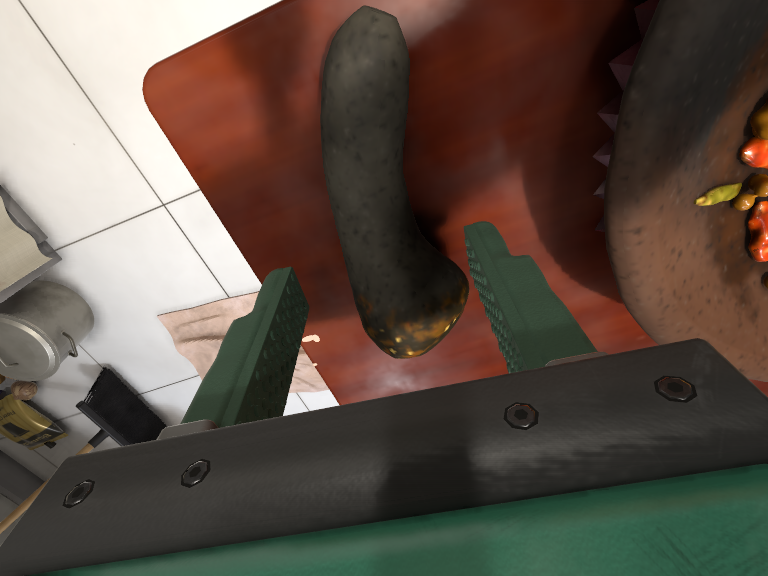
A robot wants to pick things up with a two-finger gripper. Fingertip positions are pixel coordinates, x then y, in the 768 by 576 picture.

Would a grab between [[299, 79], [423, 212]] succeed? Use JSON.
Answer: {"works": false, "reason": "finger_hits_object"}

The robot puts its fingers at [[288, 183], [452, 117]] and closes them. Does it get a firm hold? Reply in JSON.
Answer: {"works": true}

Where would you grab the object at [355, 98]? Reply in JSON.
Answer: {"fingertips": [[311, 213], [434, 174]]}

